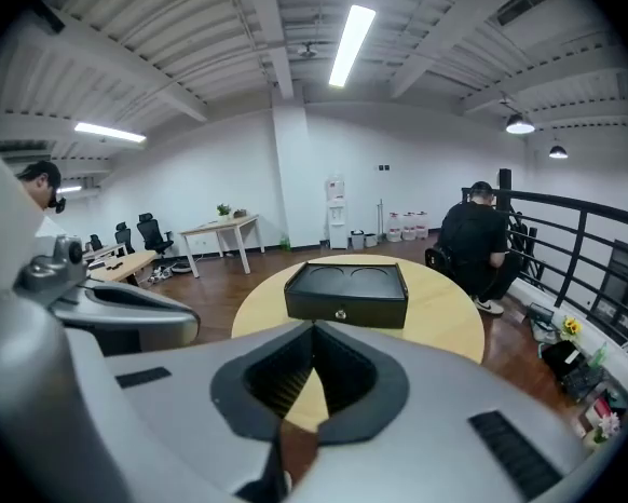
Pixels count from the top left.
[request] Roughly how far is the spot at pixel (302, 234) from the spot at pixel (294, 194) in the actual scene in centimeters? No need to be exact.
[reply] approx. 70 cm
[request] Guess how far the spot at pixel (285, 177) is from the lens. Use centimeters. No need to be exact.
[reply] approx. 249 cm
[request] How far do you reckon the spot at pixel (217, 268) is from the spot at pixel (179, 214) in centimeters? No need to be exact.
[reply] approx. 159 cm
